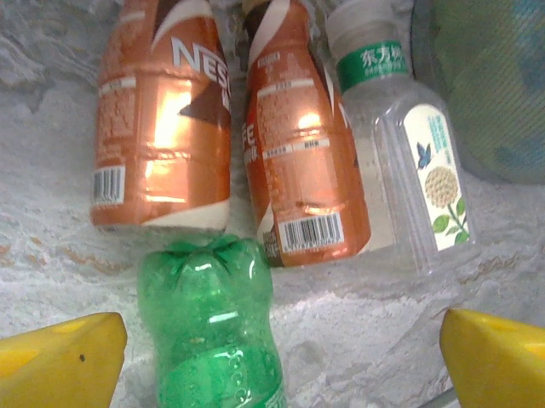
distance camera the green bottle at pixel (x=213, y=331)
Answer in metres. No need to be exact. Roughly 0.14 m
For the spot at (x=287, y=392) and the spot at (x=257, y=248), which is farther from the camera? The spot at (x=287, y=392)
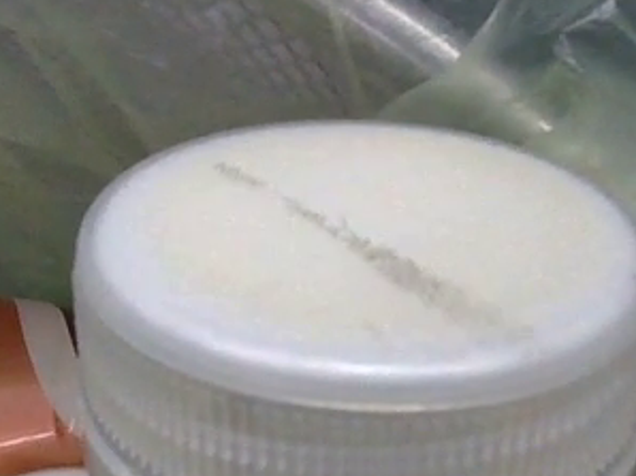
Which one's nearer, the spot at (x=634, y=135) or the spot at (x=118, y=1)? The spot at (x=634, y=135)
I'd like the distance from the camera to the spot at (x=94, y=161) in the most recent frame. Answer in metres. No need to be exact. Roughly 0.15 m
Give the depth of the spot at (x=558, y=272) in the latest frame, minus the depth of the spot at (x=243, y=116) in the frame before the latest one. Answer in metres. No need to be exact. -0.11 m
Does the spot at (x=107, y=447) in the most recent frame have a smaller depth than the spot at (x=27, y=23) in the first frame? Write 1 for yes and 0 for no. 1
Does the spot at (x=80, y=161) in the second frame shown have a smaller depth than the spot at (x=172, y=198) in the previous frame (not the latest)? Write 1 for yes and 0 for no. 0
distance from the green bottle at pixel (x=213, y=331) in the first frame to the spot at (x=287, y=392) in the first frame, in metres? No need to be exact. Roughly 0.11 m
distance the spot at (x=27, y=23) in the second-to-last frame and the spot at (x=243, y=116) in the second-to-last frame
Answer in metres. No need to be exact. Roughly 0.11 m
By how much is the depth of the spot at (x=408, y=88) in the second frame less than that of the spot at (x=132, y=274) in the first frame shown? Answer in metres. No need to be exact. 0.10 m
